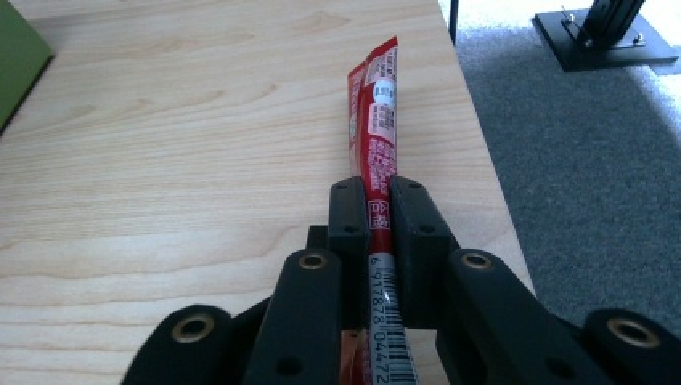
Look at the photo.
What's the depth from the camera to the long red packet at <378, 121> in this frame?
~12.9 cm
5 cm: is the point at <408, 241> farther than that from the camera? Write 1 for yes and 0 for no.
1
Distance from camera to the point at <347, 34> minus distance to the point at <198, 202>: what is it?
~6.3 cm
